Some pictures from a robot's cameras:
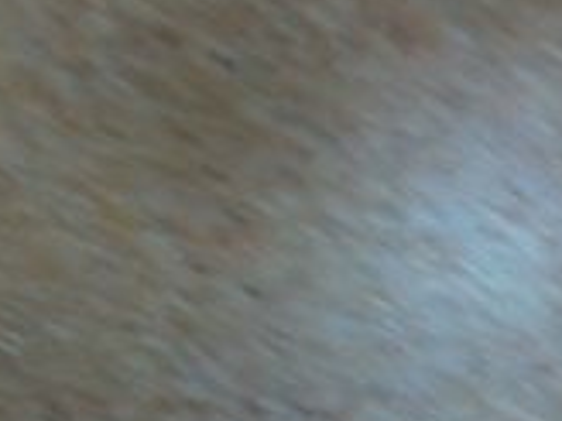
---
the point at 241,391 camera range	13.0 cm
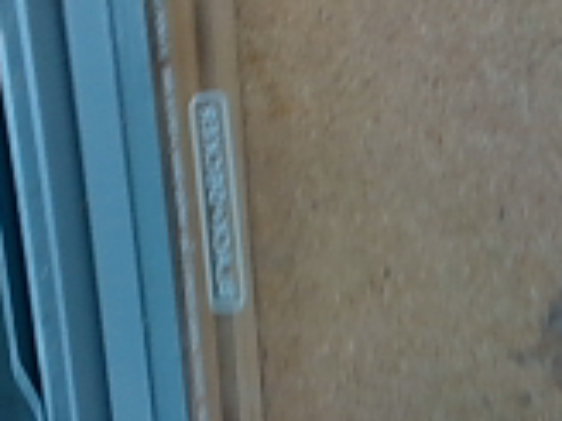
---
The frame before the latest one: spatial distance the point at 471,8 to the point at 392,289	3.4 cm
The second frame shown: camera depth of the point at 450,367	32.4 cm
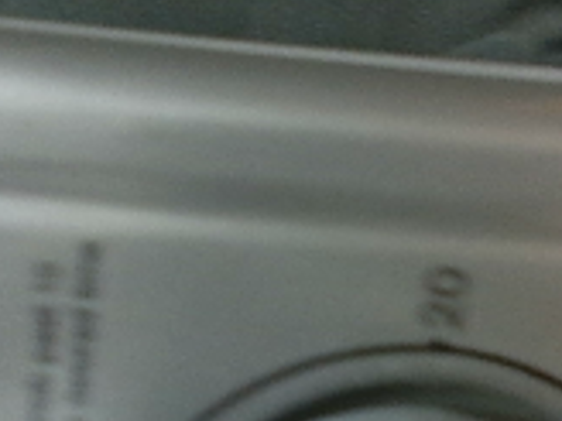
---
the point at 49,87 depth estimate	6.7 cm
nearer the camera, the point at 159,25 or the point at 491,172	The point at 491,172
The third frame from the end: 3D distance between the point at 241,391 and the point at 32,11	5.1 cm
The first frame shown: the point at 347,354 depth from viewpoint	12.7 cm
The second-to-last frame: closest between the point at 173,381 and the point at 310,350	The point at 173,381
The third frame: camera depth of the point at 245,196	6.7 cm
